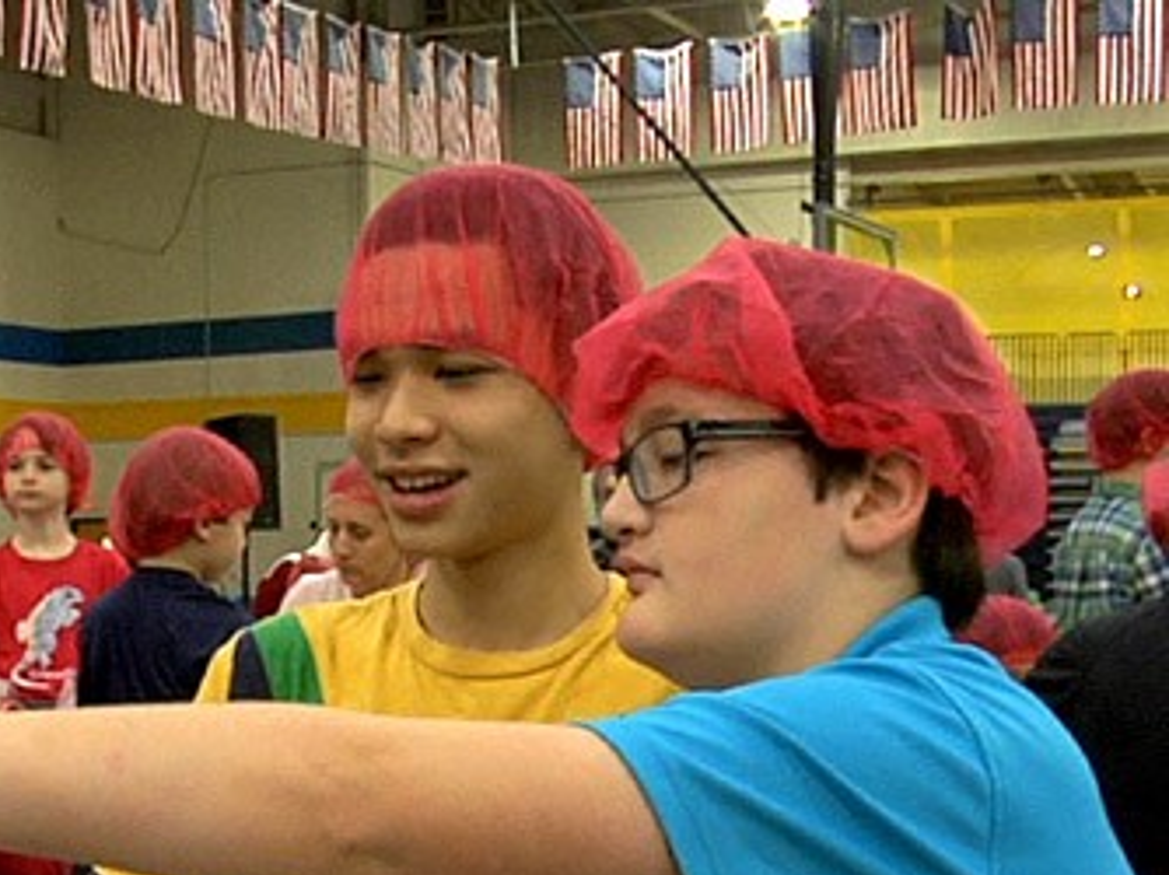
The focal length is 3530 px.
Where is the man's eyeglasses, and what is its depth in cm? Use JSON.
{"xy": [680, 449], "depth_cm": 214.1}
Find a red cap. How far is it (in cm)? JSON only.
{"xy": [831, 372], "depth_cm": 211.2}
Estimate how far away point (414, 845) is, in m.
1.90
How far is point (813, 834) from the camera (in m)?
1.91
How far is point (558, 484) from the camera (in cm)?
267.1
